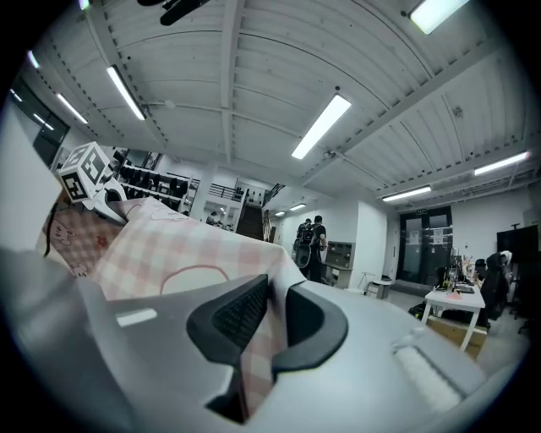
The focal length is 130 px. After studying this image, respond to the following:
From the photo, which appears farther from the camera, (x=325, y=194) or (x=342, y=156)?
(x=325, y=194)

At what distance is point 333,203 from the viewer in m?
3.57

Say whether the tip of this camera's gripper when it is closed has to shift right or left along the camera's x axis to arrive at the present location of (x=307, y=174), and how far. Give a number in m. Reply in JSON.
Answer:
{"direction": "right", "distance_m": 0.883}

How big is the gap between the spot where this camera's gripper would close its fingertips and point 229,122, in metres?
2.39

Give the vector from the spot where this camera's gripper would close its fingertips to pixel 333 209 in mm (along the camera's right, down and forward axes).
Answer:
(1785, -187, 3423)

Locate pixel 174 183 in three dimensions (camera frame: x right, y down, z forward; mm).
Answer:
(-1907, -598, 2083)

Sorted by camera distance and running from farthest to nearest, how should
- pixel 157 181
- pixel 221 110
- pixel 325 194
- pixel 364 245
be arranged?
pixel 325 194
pixel 364 245
pixel 157 181
pixel 221 110

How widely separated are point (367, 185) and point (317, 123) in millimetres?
2506

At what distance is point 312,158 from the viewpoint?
250.4 cm

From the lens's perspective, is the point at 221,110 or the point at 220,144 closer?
the point at 221,110

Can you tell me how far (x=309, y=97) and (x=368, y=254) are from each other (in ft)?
11.40

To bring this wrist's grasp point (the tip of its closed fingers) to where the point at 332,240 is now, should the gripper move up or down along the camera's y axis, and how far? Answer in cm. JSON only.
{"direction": "down", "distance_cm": 68.6}

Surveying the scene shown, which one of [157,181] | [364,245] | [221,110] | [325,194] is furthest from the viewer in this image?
[325,194]

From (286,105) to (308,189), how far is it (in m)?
2.33

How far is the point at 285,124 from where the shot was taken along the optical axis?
180.0 centimetres

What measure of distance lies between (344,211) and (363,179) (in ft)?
3.11

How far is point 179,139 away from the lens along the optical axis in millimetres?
2459

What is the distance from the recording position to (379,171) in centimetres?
220.1

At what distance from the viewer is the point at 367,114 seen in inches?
47.90

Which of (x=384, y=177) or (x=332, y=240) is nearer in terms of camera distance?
(x=384, y=177)

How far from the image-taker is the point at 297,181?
11.164 ft

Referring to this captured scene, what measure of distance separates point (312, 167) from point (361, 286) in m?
3.13

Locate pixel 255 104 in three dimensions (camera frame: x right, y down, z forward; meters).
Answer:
(-0.248, -1.586, 1.505)

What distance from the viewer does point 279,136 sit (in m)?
2.10

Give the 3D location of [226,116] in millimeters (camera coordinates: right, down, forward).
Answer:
(-700, -1492, 1608)

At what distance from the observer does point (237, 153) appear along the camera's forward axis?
281.3cm

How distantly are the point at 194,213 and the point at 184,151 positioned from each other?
1.68 m
